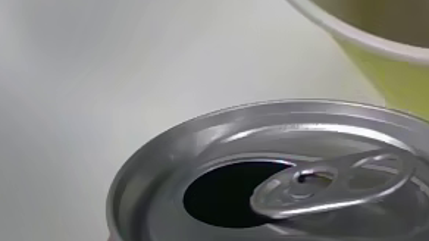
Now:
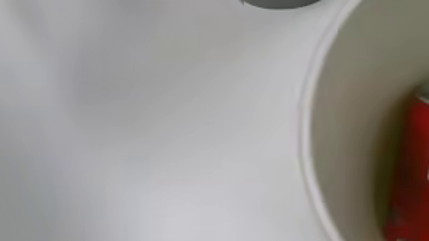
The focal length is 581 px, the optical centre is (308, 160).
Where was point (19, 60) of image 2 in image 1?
out of view
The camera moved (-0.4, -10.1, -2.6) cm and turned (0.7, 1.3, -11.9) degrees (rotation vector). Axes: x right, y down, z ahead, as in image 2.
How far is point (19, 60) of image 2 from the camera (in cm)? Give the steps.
In image 1: out of view, so can't triangulate
Depth by eye ≈ 61.0 cm
